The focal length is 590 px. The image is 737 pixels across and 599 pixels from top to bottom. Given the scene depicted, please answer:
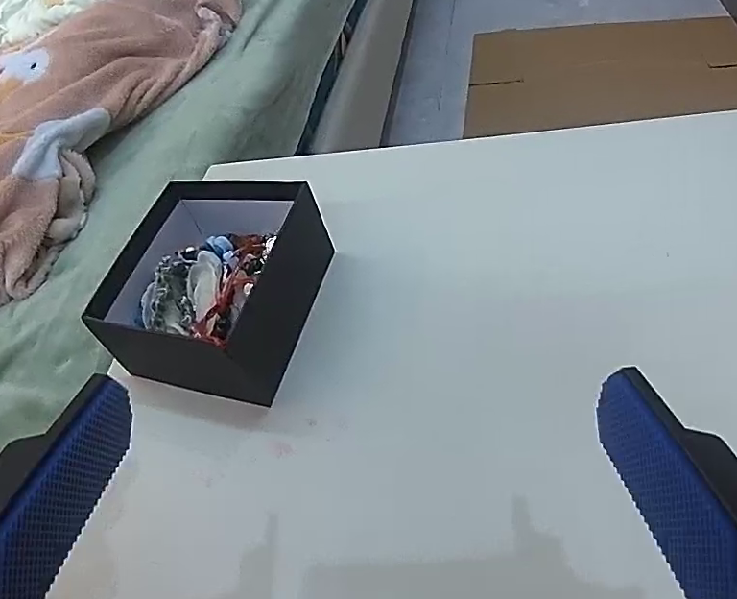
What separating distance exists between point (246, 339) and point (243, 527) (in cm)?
9.7

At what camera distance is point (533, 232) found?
346 mm

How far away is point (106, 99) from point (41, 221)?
0.18 metres

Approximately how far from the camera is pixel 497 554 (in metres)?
0.24

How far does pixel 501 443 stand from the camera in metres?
0.27

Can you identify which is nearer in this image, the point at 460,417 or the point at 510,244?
the point at 460,417

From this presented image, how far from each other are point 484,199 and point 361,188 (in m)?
0.09

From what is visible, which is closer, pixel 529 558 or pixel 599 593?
pixel 599 593

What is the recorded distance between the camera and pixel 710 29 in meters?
1.14

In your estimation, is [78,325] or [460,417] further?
[78,325]

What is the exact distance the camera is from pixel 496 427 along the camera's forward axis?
0.911ft

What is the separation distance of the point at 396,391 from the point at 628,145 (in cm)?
22.9

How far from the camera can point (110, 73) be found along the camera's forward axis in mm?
581

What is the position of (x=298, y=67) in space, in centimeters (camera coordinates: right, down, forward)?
(-8.7, -28.5, 68.8)

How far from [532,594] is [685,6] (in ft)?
5.02

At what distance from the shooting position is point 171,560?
27.2 centimetres

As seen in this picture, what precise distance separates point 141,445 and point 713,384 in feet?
1.01

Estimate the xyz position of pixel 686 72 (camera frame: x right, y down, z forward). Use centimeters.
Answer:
(69.5, -46.4, 107.3)

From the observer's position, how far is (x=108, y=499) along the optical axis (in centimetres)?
30.2

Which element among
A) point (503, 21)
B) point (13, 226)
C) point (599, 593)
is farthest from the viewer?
point (503, 21)

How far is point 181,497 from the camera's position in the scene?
295 mm

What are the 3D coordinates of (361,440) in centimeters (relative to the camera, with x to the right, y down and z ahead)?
(-0.4, 7.2, 29.4)

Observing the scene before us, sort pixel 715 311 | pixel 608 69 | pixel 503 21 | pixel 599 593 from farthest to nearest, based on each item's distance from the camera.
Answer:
pixel 503 21 > pixel 608 69 > pixel 715 311 > pixel 599 593
